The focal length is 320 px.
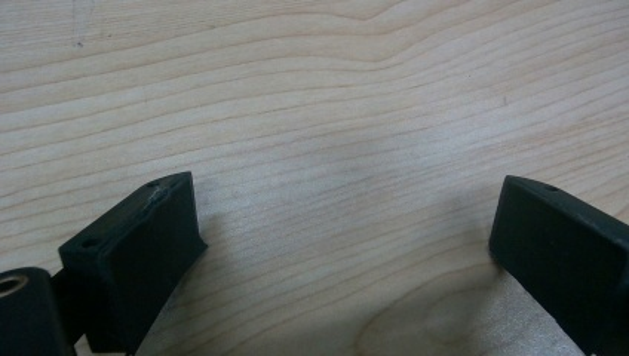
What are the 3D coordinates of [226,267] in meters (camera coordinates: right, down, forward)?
(-0.026, 0.027, 0.096)

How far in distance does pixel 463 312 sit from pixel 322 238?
0.045 meters

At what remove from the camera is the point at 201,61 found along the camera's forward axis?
0.428 ft

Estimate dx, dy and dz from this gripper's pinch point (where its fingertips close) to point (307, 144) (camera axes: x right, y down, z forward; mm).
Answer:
(-12, -19, 0)

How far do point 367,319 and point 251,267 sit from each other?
0.036 m

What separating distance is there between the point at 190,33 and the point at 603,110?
16.7 cm

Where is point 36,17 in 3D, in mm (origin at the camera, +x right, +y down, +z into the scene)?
(-123, -72, 142)

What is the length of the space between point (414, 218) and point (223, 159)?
0.219 feet

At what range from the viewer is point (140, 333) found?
0.215ft

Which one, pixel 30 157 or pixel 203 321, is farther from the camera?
pixel 30 157

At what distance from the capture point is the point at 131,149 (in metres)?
0.113

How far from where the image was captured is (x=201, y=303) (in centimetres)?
9.2

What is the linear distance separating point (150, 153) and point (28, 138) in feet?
0.151

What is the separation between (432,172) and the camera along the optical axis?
0.109 meters

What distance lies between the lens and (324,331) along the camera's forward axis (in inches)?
3.48

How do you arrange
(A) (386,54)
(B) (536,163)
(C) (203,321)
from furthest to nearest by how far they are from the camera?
(A) (386,54) > (B) (536,163) > (C) (203,321)

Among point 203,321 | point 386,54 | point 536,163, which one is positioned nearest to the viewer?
point 203,321

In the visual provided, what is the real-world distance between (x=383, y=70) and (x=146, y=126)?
0.093 meters

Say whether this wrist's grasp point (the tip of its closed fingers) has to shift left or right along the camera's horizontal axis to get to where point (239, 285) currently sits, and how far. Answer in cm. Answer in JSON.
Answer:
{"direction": "left", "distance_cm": 3.1}

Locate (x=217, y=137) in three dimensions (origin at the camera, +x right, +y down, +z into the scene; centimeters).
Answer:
(-3.5, -1.5, 11.5)

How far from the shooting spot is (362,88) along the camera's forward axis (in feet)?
0.408

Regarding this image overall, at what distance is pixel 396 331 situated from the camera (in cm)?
8.8

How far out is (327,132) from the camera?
0.380 feet

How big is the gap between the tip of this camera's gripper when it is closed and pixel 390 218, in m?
0.019

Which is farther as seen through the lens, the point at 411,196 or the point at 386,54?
the point at 386,54

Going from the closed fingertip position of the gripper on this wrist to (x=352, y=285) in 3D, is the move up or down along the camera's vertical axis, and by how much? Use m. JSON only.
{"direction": "down", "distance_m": 0.024}

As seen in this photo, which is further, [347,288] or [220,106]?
[220,106]
